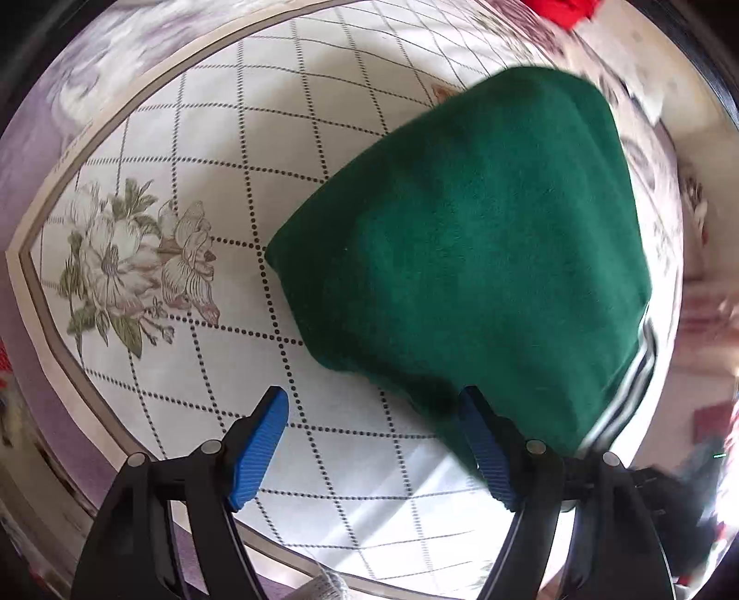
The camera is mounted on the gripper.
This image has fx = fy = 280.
I wonder if the point at 379,110 is further away from the camera than the point at 146,357.
1) Yes
2) No
1

i need the depth for the point at 316,393
1) 92 mm
2) 196 mm
2

Measure the point at 160,304 to the point at 379,110, straight line.
1) 594 mm
2) 239 mm
3) 377 mm
4) 936 mm
2

depth from camera for the point at 192,189
1) 82 mm
2) 167 mm
2

Estimate depth: the point at 160,304.
1) 265 mm
2) 162 mm
2

Could you estimate how far the point at 153,241 is from the camera?
1) 160 mm
2) 318 mm
1

How far off is the point at 290,183 from the point at 153,241?
1) 162 mm
2) 114 mm
2

Is the camera more than 270 mm away from the point at 290,183?
1) Yes
2) No
2

